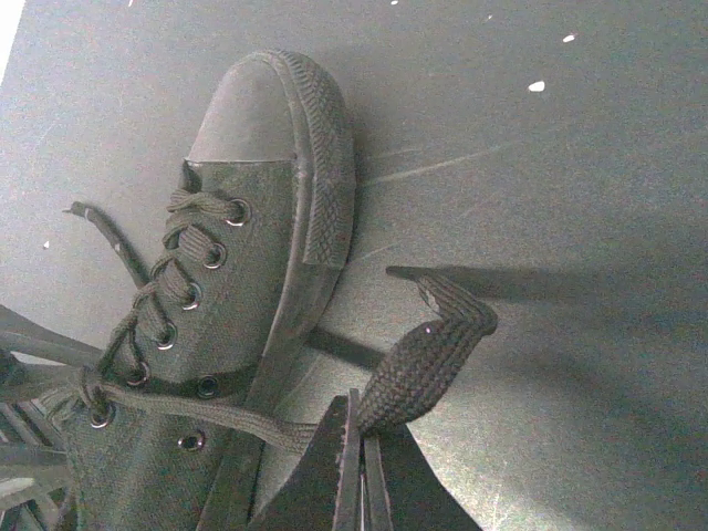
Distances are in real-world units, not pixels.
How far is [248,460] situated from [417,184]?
128 millimetres

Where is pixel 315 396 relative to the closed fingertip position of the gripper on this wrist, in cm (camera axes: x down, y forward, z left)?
(1.9, 7.8, 1.6)

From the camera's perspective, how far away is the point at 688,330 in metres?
0.11

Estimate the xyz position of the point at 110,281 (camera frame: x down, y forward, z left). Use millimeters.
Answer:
(9, 279, 155)

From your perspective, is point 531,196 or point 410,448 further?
point 531,196

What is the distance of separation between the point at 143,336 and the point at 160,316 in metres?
0.01

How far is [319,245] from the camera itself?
0.16 m

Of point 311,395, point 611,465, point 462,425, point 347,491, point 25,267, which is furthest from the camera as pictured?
point 25,267

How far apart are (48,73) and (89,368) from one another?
1.293 ft

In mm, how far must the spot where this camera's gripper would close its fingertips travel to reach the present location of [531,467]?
66

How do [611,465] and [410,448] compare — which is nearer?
[410,448]

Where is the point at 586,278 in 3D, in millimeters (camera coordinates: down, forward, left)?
(3, 128, -71)

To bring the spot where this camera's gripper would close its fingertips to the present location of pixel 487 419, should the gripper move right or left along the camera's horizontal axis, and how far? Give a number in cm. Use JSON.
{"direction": "right", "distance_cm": 4.1}

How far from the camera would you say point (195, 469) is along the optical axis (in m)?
0.15

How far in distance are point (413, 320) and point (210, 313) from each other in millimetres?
71

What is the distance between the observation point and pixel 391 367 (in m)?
0.08

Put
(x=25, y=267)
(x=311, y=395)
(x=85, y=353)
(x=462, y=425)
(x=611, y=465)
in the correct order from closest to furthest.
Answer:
(x=611, y=465), (x=462, y=425), (x=311, y=395), (x=85, y=353), (x=25, y=267)

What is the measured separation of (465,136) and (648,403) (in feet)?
0.33

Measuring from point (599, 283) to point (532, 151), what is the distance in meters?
0.05

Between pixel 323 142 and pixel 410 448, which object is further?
pixel 323 142

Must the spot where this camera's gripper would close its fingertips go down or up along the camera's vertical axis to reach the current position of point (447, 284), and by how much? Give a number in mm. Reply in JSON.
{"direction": "up", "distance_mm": 28}

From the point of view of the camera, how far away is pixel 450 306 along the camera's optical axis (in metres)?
0.13

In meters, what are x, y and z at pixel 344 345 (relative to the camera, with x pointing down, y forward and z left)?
(0.031, 0.170, 0.002)

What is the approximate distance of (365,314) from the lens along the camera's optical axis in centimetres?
16.8

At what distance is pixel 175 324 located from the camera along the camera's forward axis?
15.0 centimetres

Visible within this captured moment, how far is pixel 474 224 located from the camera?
15.0 centimetres

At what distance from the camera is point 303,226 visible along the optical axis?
15.5cm
